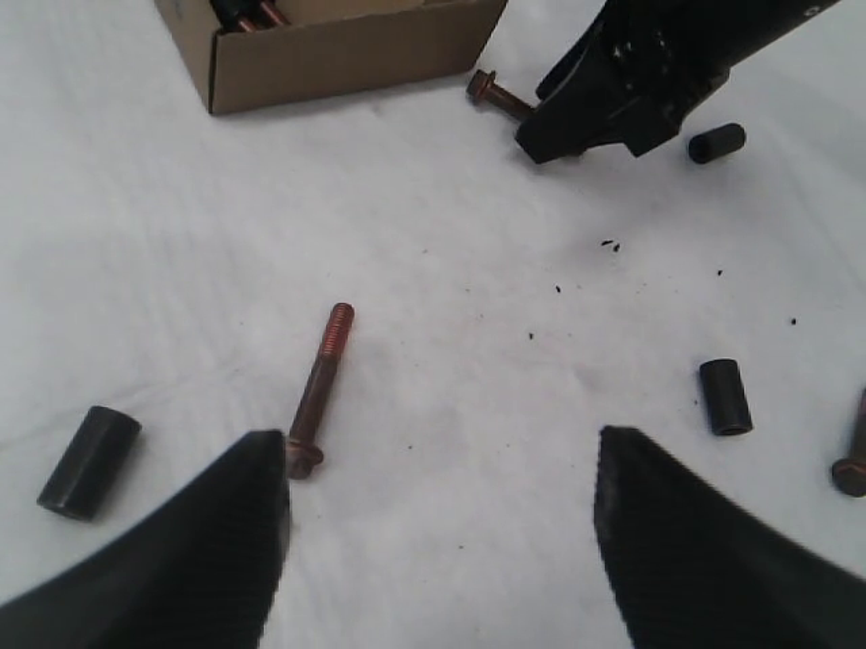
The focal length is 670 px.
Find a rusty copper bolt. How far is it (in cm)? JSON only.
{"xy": [305, 456], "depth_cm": 24.0}
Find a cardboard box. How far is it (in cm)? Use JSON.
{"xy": [341, 46], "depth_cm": 30.5}
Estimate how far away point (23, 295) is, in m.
0.247
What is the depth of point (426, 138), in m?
0.346
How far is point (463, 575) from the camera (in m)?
0.254
